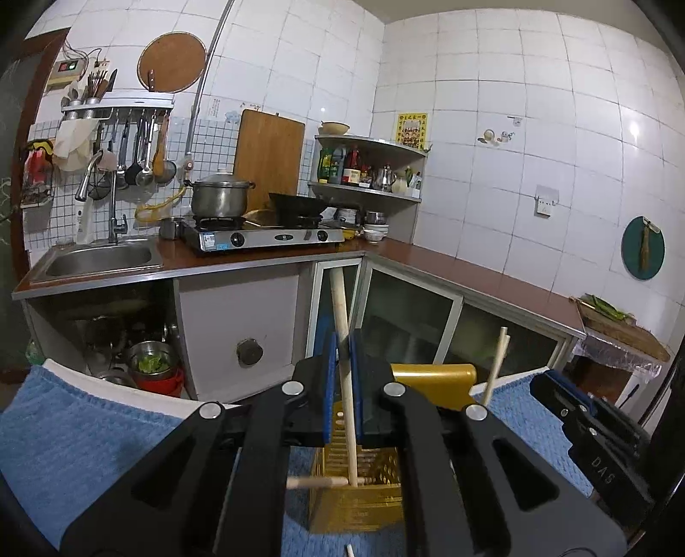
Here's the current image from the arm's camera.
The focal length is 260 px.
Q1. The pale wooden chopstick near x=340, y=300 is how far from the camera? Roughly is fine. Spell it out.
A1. thirteen centimetres

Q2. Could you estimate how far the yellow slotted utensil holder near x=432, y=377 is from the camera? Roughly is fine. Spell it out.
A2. nineteen centimetres

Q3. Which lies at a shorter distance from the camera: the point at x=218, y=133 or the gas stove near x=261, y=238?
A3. the gas stove near x=261, y=238

